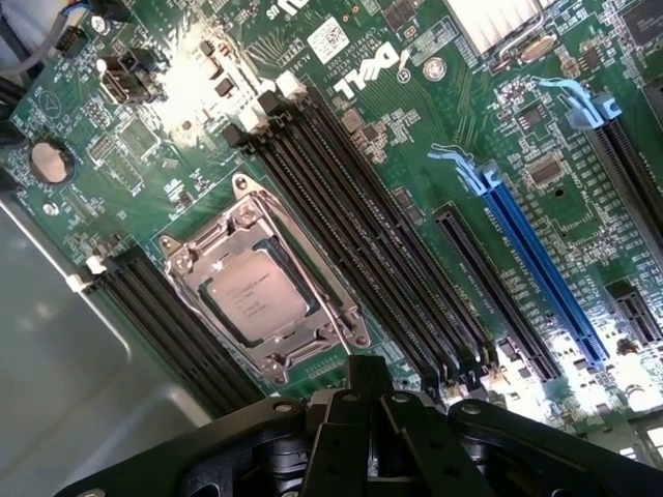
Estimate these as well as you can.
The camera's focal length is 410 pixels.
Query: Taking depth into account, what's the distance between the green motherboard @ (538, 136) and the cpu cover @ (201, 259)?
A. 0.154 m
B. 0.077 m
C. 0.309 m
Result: A
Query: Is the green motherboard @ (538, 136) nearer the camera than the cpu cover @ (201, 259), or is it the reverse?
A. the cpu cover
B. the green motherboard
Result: B
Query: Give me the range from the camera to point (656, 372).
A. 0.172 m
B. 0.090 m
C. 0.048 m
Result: A
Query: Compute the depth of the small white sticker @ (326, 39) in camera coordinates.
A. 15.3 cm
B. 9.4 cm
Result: A
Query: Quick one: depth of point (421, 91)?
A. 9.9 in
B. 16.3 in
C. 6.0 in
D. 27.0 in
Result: C
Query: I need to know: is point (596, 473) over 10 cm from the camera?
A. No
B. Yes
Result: A
